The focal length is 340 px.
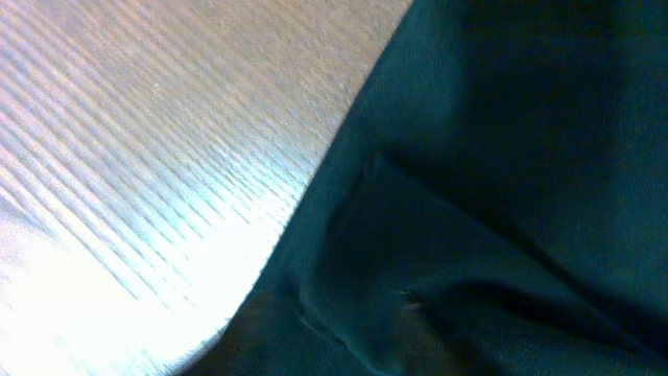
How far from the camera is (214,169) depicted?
14.4 centimetres

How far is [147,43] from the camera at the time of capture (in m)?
0.14

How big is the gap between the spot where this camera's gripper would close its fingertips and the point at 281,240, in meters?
0.06

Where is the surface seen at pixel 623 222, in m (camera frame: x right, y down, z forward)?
(0.117, 0.014, 0.137)

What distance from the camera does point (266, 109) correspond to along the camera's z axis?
14.1 cm

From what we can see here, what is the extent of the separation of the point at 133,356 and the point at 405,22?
18.8 cm

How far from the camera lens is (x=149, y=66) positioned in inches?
5.59

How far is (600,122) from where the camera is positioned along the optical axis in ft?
0.44

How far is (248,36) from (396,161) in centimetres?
8.0

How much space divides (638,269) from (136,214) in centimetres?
21.4

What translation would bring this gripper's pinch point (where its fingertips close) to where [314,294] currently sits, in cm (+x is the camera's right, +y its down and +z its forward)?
(-0.9, 1.3, 5.6)

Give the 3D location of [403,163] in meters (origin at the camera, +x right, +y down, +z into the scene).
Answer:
(0.028, -0.010, 0.141)

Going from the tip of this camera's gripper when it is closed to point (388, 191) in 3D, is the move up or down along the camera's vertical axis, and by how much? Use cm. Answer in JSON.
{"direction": "up", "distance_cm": 3.2}

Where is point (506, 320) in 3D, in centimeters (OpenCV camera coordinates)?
(7.6, 5.9, 15.1)

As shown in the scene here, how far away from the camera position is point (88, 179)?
5.80 inches

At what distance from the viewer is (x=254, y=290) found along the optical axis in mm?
147

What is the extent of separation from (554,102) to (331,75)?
90mm

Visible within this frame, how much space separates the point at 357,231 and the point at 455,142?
55mm

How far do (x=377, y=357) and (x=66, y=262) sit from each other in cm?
14.7

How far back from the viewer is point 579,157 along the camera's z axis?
0.445 feet

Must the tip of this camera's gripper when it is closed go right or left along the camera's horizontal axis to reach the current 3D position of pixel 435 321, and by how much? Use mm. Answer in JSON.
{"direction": "right", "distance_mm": 22}

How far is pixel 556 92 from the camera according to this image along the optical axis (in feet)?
0.44
